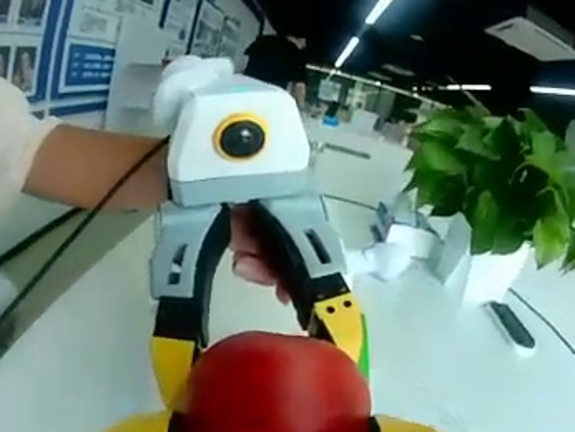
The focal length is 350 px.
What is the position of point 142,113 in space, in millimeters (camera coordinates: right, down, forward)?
(-1182, -860, 2634)

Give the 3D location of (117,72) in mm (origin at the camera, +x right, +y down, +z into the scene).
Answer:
(-1166, -1023, 2092)

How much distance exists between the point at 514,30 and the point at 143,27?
371.5 cm

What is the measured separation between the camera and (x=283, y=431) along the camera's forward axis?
3.22 inches

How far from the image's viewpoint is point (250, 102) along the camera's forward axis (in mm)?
167

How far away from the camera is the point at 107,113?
212.7 centimetres

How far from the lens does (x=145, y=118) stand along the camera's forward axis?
8.940 feet

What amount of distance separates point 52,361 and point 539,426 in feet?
1.632

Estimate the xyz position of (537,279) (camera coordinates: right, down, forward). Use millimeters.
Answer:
(605, 139, 684)

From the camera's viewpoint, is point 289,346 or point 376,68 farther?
point 376,68

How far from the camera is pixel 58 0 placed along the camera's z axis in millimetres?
1261

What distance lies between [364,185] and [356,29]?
202.56 inches

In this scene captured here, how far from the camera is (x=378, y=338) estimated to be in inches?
14.76

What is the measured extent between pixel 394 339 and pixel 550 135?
343 mm

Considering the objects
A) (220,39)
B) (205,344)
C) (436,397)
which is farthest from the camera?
(220,39)

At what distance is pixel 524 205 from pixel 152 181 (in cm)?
43.5

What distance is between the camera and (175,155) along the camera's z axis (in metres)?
0.176

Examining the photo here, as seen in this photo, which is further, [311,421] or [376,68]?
[376,68]

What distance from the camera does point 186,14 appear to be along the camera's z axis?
2888 mm

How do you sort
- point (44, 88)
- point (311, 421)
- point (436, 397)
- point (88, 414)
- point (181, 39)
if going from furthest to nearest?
point (181, 39) > point (44, 88) > point (436, 397) > point (88, 414) > point (311, 421)

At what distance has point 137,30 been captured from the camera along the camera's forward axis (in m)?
2.165

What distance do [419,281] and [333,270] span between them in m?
0.412

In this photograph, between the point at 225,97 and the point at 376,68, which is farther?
the point at 376,68
